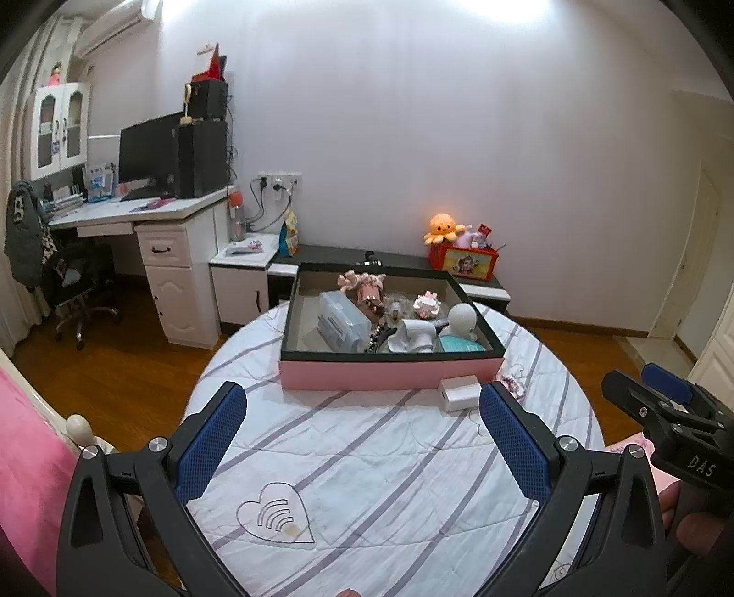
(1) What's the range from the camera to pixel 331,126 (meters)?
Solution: 1.22
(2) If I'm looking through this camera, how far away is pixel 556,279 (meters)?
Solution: 1.61
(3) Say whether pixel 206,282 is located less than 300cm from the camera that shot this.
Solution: yes
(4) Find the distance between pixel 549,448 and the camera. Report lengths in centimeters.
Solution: 6
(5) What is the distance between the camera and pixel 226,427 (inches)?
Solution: 3
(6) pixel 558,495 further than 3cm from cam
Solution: yes
